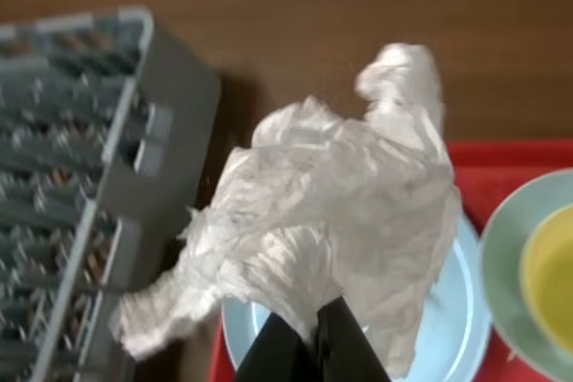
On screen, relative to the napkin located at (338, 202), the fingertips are lower.
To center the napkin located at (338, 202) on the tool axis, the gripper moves 0.3 in right and 0.3 in up.
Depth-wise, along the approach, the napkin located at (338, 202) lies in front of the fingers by 1.1 in.
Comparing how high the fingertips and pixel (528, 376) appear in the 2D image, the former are higher.
